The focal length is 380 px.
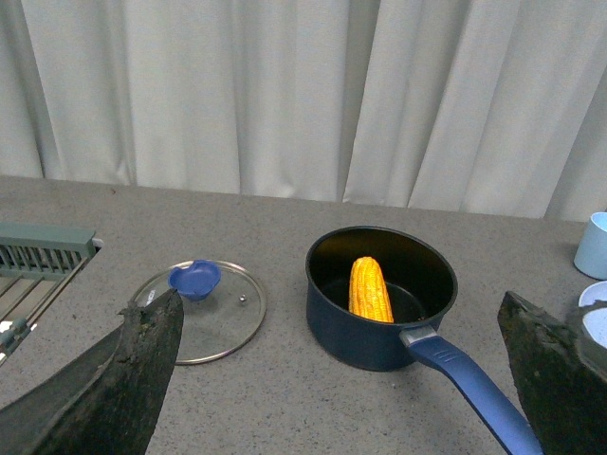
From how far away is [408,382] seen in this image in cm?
40.9

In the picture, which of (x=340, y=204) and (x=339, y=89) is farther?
(x=340, y=204)

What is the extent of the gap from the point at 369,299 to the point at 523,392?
33.3cm

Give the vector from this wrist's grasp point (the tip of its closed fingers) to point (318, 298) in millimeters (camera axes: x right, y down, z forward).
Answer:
(6, 51, 305)

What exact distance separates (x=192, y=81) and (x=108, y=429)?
638 millimetres

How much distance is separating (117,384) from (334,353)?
37.9cm

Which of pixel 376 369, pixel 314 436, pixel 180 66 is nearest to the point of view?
pixel 314 436

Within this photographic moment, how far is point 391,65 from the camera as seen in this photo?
57.5 cm

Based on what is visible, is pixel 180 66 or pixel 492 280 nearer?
pixel 492 280

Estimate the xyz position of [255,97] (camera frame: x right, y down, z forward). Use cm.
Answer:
(-8.1, -23.2, 64.3)

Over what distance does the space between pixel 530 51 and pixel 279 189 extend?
1.535 feet

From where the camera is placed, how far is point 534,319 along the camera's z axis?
8.4 cm

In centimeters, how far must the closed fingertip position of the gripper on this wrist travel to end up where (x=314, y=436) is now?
30.6

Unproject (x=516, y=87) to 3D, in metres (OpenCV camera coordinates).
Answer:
(0.344, -0.235, 0.604)

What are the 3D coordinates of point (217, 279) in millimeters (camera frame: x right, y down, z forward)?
(-102, 55, 454)

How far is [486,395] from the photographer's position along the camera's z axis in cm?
28.6

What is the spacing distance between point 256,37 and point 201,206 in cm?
29.9

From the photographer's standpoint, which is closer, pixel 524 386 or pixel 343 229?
pixel 524 386

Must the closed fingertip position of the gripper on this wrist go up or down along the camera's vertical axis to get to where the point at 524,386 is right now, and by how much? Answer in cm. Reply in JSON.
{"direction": "down", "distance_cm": 1.7}

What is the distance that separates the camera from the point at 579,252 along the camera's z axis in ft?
1.979

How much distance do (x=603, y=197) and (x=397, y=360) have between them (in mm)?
599

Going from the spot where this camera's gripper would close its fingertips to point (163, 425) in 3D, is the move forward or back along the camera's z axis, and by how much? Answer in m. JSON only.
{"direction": "forward", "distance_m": 0.251}

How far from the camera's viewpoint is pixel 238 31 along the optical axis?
58.7cm

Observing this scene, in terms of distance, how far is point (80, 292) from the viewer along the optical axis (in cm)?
49.8

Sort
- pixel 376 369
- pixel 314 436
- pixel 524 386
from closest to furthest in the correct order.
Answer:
1. pixel 524 386
2. pixel 314 436
3. pixel 376 369

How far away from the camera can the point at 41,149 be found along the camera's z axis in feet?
2.419

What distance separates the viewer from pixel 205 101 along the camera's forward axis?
637 millimetres
